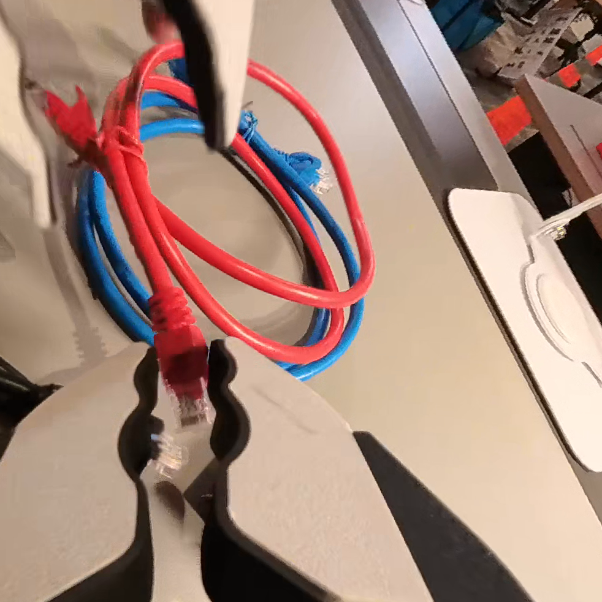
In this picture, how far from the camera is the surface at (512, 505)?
Roughly 29.5 centimetres.
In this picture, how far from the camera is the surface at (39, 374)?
Roughly 14.5 centimetres.
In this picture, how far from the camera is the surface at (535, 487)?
Roughly 31.9 centimetres.
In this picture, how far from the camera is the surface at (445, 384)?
Roughly 30.6 centimetres.
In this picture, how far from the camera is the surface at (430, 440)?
Roughly 27.1 centimetres.
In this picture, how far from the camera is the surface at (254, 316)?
Roughly 22.6 centimetres.
